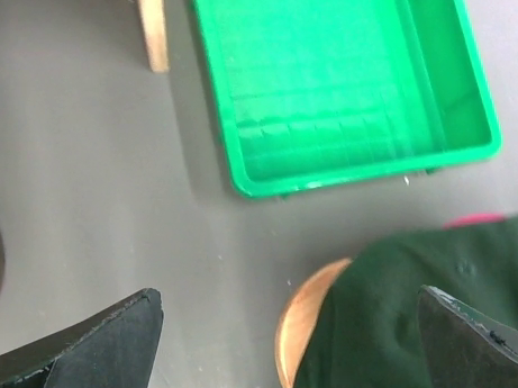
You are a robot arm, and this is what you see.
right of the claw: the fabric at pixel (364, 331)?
yes
